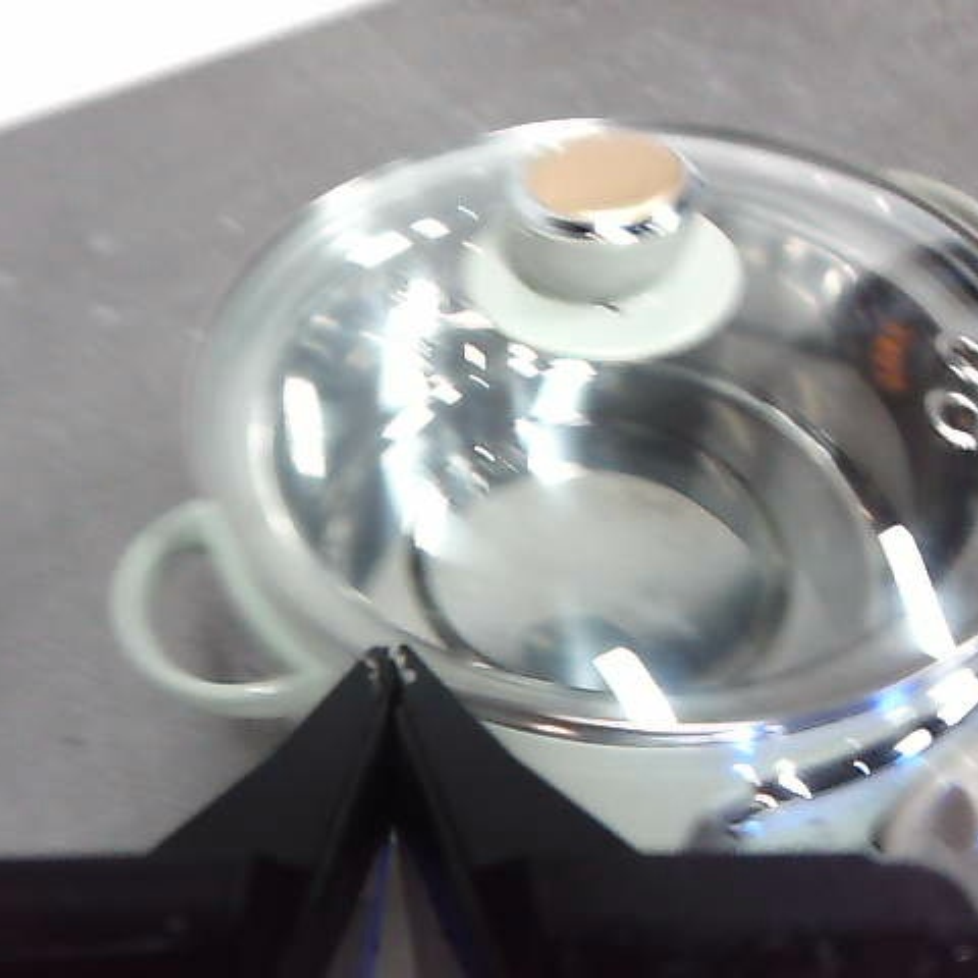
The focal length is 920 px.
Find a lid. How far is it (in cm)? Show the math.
Position in the image: (600, 337)
Edges: (611, 127), (611, 724)
Span in pixels = 724 − 127 = 597 px
Real span ≈ 15.1 cm
Depth = focal length × real span ÷ span in pixels = 920 × 15.1 ÷ 597 = 23.3 cm
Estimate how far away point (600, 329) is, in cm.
23.6
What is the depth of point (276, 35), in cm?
77.0
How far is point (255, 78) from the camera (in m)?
0.728
